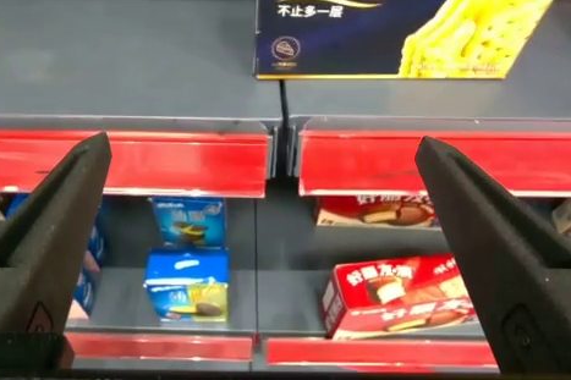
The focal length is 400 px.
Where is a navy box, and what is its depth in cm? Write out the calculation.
Pixel: (411, 7)
Opposite edges: (256, 9), (548, 9)
Size in the image = 548 - 256 = 292 px
Actual size ≈ 15.6 cm
Depth = focal length * actual size / size in the image = 400 * 15.6 / 292 = 21.4 cm
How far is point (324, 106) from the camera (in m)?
0.232
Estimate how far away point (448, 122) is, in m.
0.222
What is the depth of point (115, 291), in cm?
59.3
